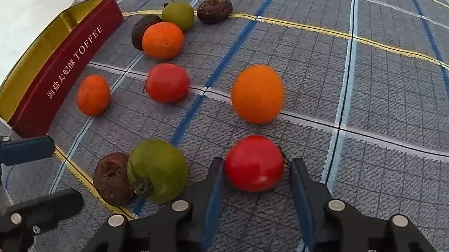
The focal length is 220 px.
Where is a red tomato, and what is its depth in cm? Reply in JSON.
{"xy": [254, 165], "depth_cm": 10.7}
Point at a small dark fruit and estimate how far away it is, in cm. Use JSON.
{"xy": [214, 9], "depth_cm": 21.2}
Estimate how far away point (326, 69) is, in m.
0.173
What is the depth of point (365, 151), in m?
0.129
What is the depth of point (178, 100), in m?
0.165
